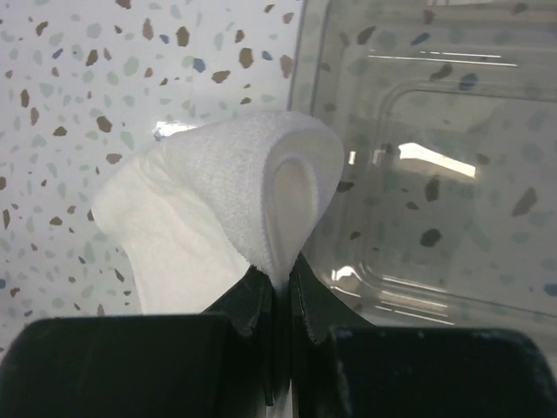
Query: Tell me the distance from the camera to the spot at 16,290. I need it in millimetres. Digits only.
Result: 444
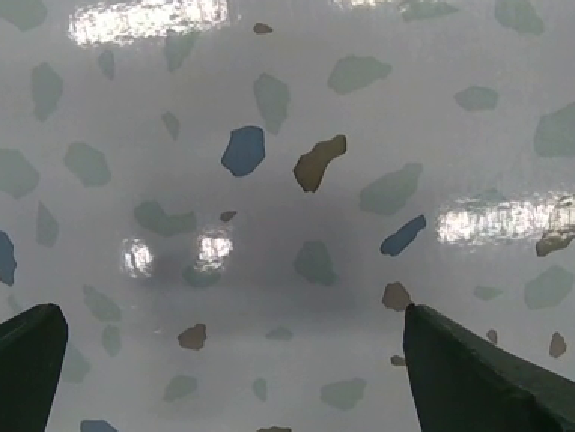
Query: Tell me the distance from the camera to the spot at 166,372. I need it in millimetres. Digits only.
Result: 195
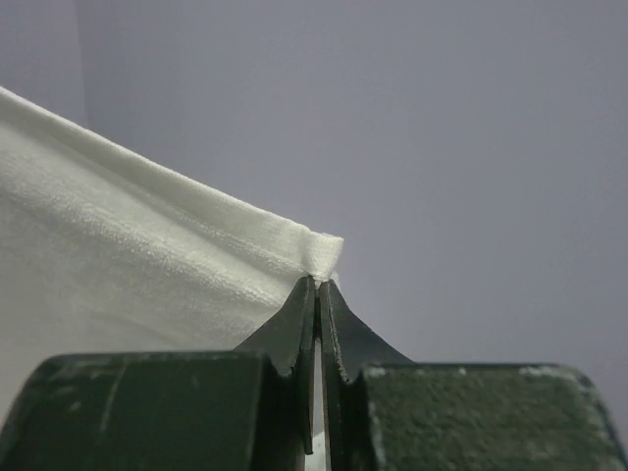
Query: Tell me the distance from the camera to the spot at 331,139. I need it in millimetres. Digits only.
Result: 539
